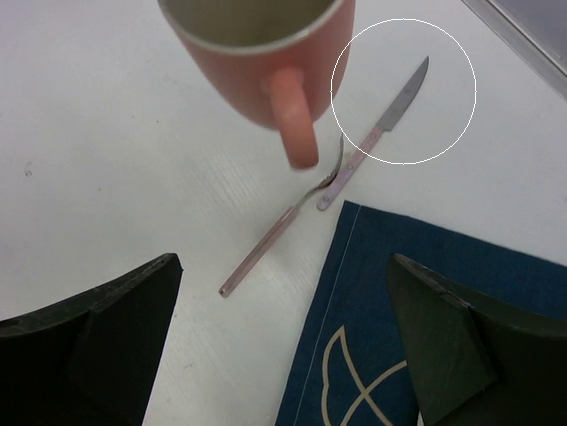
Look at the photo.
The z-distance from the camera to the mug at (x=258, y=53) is 0.13 m.
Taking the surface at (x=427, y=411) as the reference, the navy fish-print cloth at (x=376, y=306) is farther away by 0.24 m.
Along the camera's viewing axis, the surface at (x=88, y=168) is 0.39 m out.
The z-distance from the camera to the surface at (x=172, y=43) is 0.43 m.
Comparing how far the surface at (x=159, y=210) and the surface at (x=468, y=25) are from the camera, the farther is the surface at (x=468, y=25).
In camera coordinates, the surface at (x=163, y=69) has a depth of 0.42 m.
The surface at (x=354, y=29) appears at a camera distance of 0.43 m.
